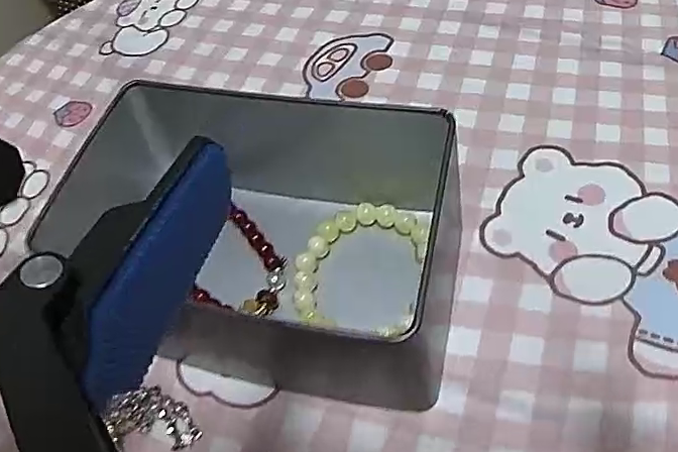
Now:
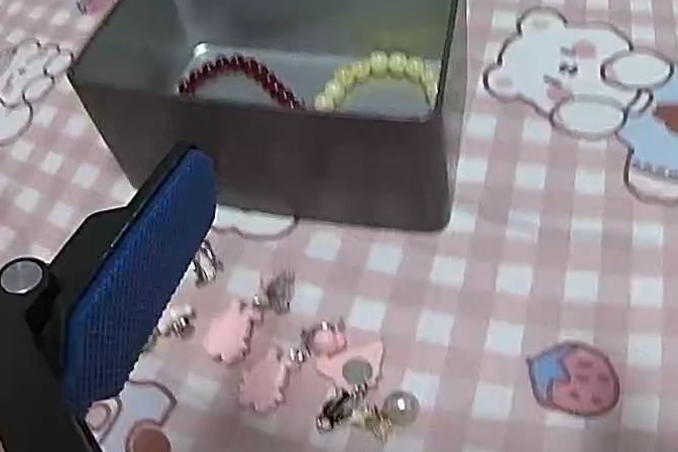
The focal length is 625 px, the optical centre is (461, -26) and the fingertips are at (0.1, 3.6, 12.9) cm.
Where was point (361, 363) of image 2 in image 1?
out of view
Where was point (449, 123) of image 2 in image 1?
[439, 287]
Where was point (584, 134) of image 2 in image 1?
[587, 300]
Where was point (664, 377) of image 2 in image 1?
out of view
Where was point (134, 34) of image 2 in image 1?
[107, 164]
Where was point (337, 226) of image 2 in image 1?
[319, 400]
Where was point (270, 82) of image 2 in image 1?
[250, 230]
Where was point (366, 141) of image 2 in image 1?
[340, 347]
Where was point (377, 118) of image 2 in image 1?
[352, 337]
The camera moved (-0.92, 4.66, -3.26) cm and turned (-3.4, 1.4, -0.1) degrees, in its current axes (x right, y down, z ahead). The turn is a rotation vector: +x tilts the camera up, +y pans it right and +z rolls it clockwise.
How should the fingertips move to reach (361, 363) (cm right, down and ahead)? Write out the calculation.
Match in image 1: out of view, so can't triangulate
Depth ≈ 17.8 cm
Right of the camera ≈ -3.3 cm
Down from the camera ≈ 13.1 cm
Offset = (right, down, depth) - fingertips = (-3.3, 13.1, 17.8) - (0.1, 3.6, 12.9) = (-3.4, 9.5, 4.9) cm
Is that point where the fingertips would close? no
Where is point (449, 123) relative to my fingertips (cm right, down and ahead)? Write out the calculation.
Match in image 1: (439, 287)
Lens distortion: too large to triangulate
Depth ≈ 21.1 cm
Right of the camera = (x - centre x) · depth / focal length = (449 - 461) · 21.1 / 625 = -0.4 cm
Down from the camera = (y - centre y) · depth / focal length = (123 - (-26)) · 21.1 / 625 = 5.0 cm
Offset = (right, down, depth) - fingertips = (-0.4, 5.0, 21.1) - (0.1, 3.6, 12.9) = (-0.5, 1.4, 8.2) cm
Is that point where the fingertips would close? no
